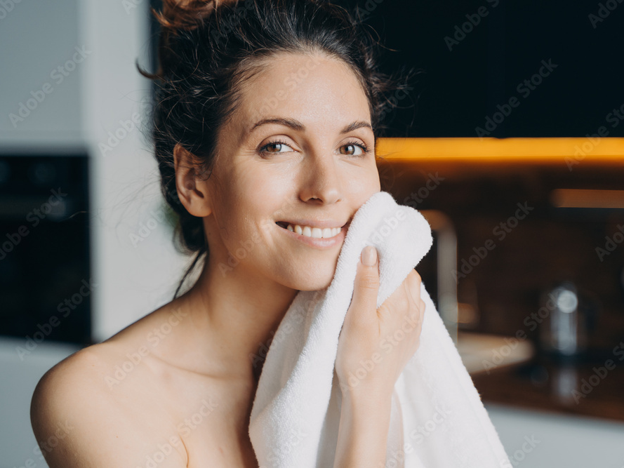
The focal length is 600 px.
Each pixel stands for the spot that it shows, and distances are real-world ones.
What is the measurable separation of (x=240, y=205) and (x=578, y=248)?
180cm

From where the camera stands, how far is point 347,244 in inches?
35.2

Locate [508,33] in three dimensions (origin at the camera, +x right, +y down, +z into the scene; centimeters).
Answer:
(59, -60, 180)

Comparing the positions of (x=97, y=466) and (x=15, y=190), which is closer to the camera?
(x=97, y=466)

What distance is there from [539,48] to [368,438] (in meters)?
1.37

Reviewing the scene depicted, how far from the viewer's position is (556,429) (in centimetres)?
171

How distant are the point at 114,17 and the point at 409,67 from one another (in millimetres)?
1271

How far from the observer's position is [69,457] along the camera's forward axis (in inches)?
34.1

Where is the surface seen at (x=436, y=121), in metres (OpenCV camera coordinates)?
(0.40, -0.36, 1.92)

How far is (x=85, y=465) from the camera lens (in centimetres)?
85

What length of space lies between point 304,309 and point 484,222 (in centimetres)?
168

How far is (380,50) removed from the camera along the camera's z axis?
1.88 meters

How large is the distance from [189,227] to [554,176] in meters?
1.63

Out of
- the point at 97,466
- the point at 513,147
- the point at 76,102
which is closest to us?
the point at 97,466

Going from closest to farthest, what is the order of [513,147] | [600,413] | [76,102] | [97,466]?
[97,466], [600,413], [513,147], [76,102]

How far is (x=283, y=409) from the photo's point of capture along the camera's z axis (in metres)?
0.85

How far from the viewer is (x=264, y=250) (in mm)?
900

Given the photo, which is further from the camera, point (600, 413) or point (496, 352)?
point (496, 352)

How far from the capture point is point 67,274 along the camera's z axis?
255 centimetres

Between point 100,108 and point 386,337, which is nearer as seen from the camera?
point 386,337

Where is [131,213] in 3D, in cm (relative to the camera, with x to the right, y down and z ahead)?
(-71, -8, 240)

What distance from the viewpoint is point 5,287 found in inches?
106

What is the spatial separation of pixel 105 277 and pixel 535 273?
1722 mm
